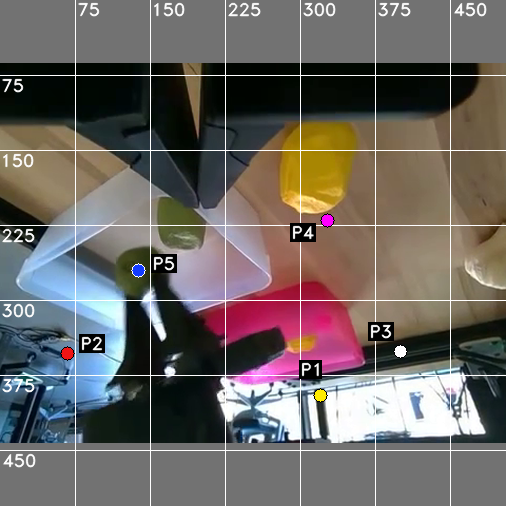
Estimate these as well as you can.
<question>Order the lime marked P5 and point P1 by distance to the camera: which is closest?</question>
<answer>The lime marked P5 is closest.</answer>
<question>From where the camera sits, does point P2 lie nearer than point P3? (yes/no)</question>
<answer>No</answer>
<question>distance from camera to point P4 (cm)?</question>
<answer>About 31.5 cm from the camera.</answer>
